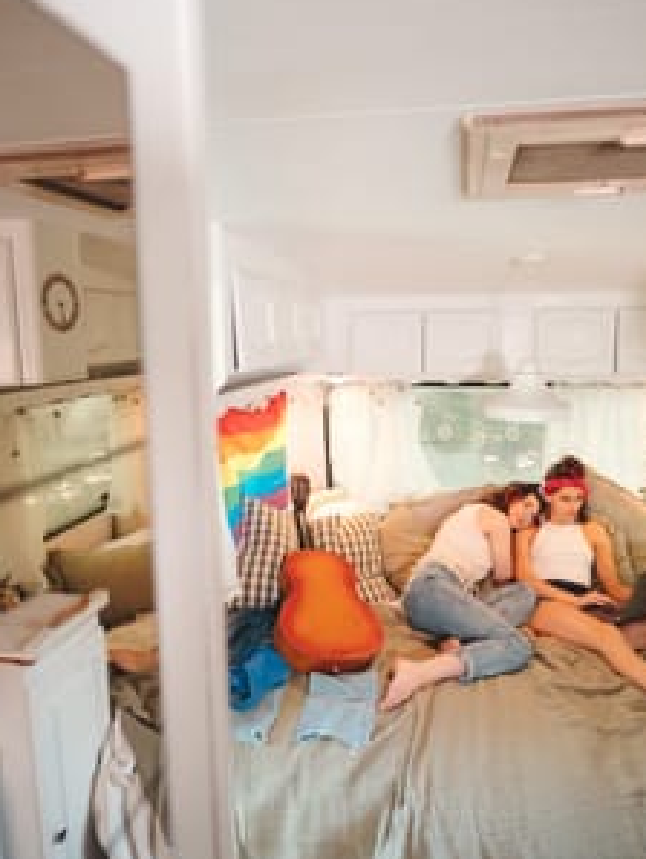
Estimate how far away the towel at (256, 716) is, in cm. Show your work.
Edges: (282, 685), (235, 739)
Actual size ≈ 24.3 cm
Apparent size = √((282 − 235)² + (739 − 685)²) = 72 px
Focal length ≈ 470 px
Depth = focal length × actual size / apparent size = 470 × 24.3 / 72 = 158.6 cm
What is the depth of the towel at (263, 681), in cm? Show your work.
Edges: (230, 705), (286, 662)
Actual size ≈ 26.3 cm
Apparent size = √((286 − 230)² + (705 − 662)²) = 71 px
Depth = focal length × actual size / apparent size = 470 × 26.3 / 71 = 174.1 cm
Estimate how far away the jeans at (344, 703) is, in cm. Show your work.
Edges: (300, 713), (378, 713)
Actual size ≈ 27.0 cm
Apparent size = 378 − 300 = 78 px
Depth = focal length × actual size / apparent size = 470 × 27.0 / 78 = 162.7 cm
